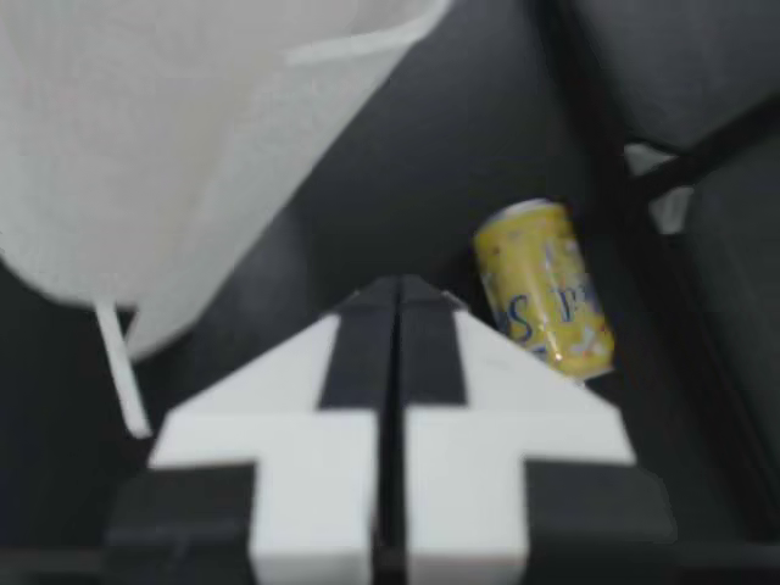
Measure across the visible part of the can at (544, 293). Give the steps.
Physical size ≈ 6.4 cm
Edge pixels: (494, 313), (588, 277)
Size in pixels = √((588 - 494)² + (313 - 277)²) = 101 px
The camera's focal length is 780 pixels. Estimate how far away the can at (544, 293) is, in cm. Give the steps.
Depth = focal length × physical size / size in pixels = 780 × 6.4 / 101 = 49.4 cm
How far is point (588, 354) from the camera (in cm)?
48.0
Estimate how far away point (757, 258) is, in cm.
55.5
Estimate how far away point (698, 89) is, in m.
0.576
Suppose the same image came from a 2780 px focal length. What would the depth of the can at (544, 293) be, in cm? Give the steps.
Depth = focal length × physical size / size in pixels = 2780 × 6.4 / 101 = 176.2 cm
